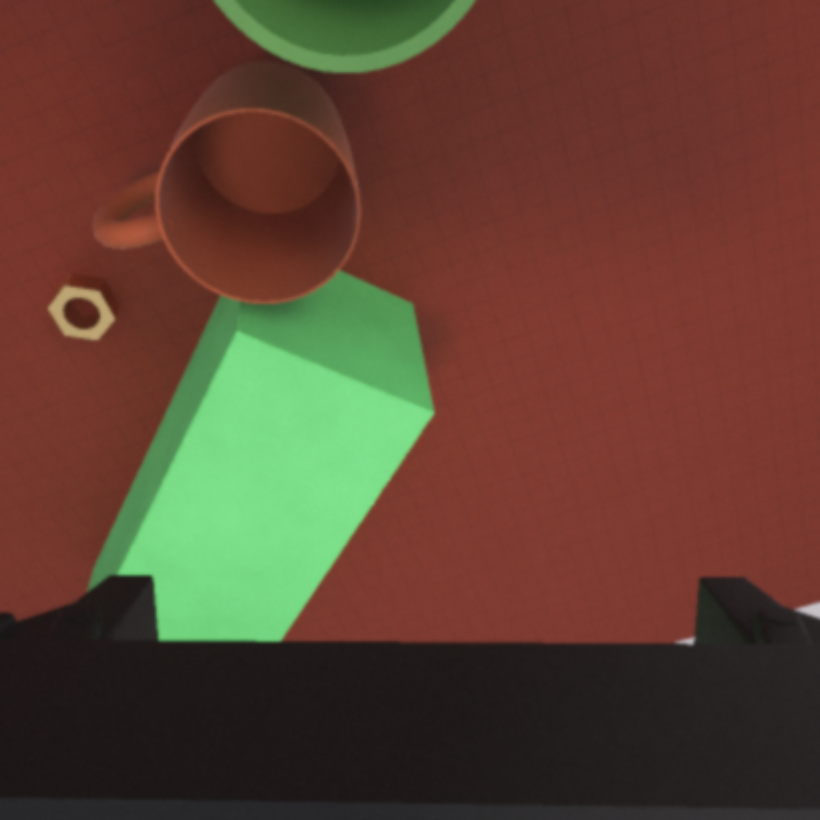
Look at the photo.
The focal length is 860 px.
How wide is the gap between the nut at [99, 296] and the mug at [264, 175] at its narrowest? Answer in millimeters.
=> approx. 50 mm
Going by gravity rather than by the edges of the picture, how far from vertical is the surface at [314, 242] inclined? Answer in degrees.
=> approx. 3°
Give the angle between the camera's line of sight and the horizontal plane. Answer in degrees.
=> approx. 55°
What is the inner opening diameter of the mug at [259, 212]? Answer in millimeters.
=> approx. 69 mm
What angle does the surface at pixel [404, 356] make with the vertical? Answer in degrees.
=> approx. 0°
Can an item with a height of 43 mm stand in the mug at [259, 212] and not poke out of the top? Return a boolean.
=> true
